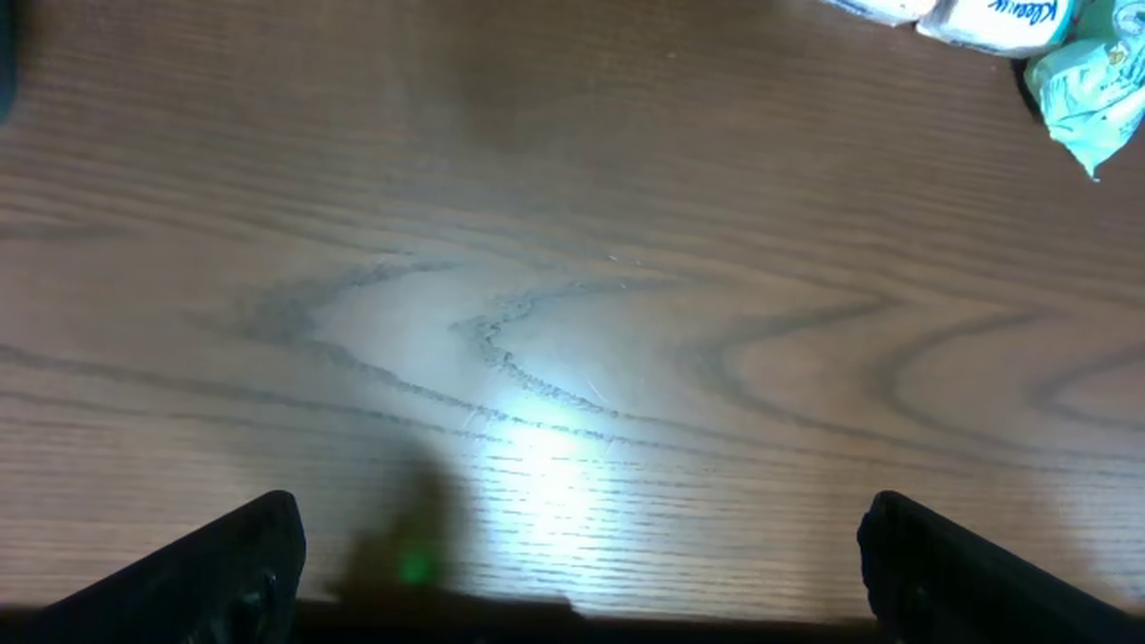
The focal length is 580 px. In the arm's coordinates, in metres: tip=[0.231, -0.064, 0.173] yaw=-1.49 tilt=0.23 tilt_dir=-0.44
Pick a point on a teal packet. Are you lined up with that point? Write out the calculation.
Teal packet: at (1083, 81)
Going straight down, the gripper lands at: (528, 297)
Gap right in the image ≈ 0.238 m
Gap up in the image ≈ 0.097 m
Image right, in the arm's axes = (cos(yaw), sin(yaw)) = (cos(-1.49), sin(-1.49)) = (0.081, -0.997)
Image up, in the arm's axes = (-sin(yaw), cos(yaw)) = (0.997, 0.081)
Move = gap right × image right + gap up × image up = 0.238 × (0.081, -0.997) + 0.097 × (0.997, 0.081) = (0.116, -0.229) m
Goal = tip + move = (0.231, -0.064) + (0.116, -0.229) = (0.347, -0.293) m
Length of the move = √(0.116² + (-0.229)²) = 0.257 m
Lined up (within 0.02 m)? 0.257 ≥ 0.02, so no
